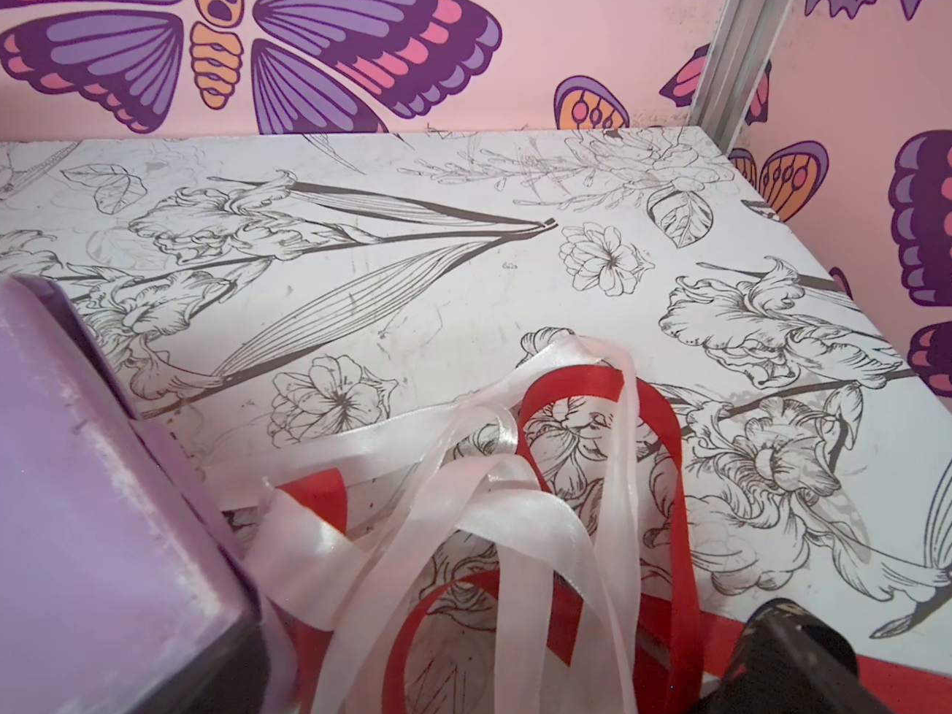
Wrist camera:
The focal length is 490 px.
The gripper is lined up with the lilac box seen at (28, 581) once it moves 9.0 centimetres to the left and 1.3 centimetres up.
